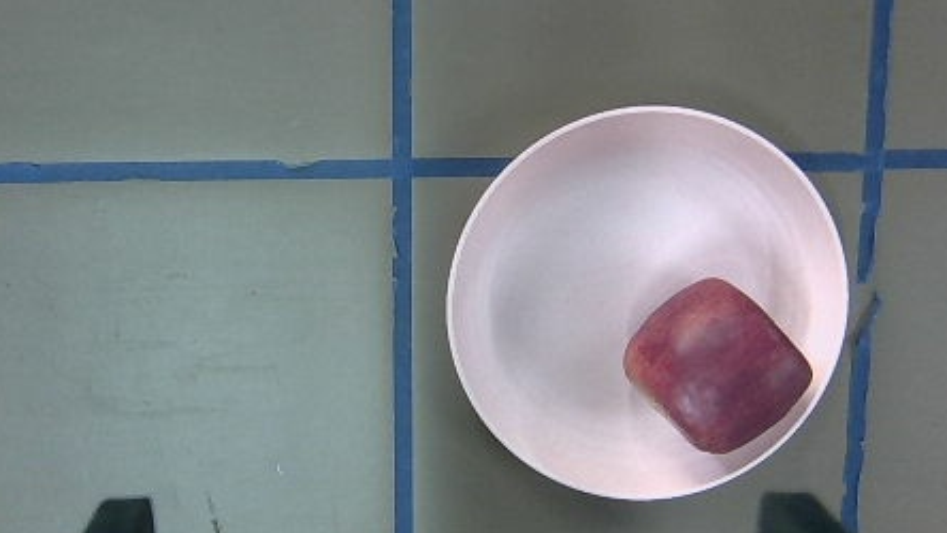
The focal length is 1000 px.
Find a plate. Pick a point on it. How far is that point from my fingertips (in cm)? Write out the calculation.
Where the fingertips would meet: pixel (454, 522), depth: about 15.9 cm
Plate: pixel (555, 286), depth: about 51.4 cm
Ahead = object depth - fingertip depth = 51.4 - 15.9 = 35.5 cm
Right of the fingertips: about 7.8 cm
Down from the fingertips: about -3.5 cm
Distance = sqrt(ahead^2 + right^2 + down^2) = sqrt(35.5^2 + 7.8^2 + (-3.5)^2) = 36.5 cm
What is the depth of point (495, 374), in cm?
51.5
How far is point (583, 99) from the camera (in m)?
0.505
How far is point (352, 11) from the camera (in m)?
0.501
